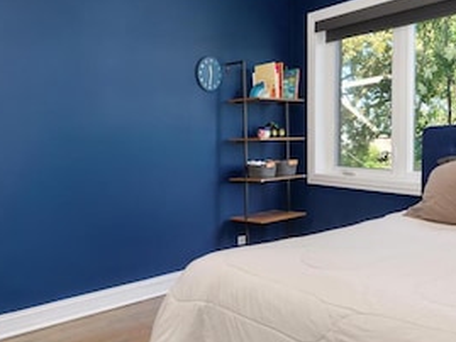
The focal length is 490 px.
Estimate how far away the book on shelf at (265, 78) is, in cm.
409.8
